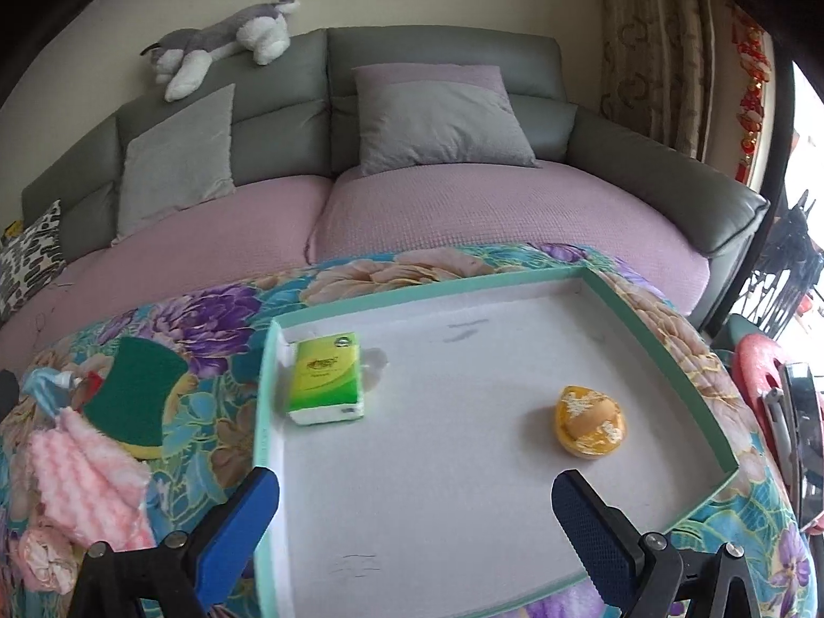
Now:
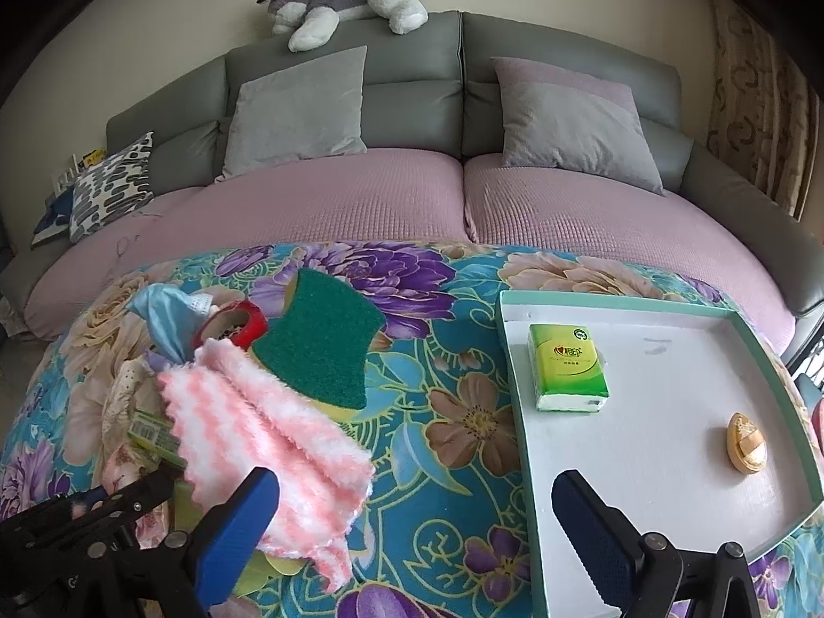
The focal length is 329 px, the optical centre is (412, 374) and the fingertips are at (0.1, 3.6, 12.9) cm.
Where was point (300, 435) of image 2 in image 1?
[105, 470]
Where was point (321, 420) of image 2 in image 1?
[117, 458]
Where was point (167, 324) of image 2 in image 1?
[48, 399]
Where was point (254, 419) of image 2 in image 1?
[84, 462]
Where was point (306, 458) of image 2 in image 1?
[112, 486]
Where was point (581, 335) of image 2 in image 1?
[344, 342]
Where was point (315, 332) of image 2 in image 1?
[126, 389]
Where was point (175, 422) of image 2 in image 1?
[38, 469]
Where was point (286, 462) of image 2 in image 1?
[103, 491]
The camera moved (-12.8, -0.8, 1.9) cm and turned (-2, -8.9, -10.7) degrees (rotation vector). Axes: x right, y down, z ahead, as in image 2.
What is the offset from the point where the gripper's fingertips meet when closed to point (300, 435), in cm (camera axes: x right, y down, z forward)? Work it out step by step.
Match in image 1: (105, 470)
Lens distortion: too large to triangulate
Estimated depth: about 14.6 cm
Right of the camera: about -5.3 cm
Down from the camera: about 2.9 cm
From the fingertips = (right, down, depth) - fingertips = (-5.3, 2.9, 14.6) - (0.1, 3.6, 12.9) = (-5.4, -0.7, 1.7) cm
Would closing now pinch that exact spot? no
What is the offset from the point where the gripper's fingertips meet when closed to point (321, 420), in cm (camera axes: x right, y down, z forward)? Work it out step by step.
Match in image 1: (117, 458)
Lens distortion: too large to triangulate
Estimated depth: about 15.2 cm
Right of the camera: about -4.4 cm
Down from the camera: about 2.2 cm
From the fingertips = (right, down, depth) - fingertips = (-4.4, 2.2, 15.2) - (0.1, 3.6, 12.9) = (-4.5, -1.4, 2.3) cm
Would closing now pinch that exact spot? no
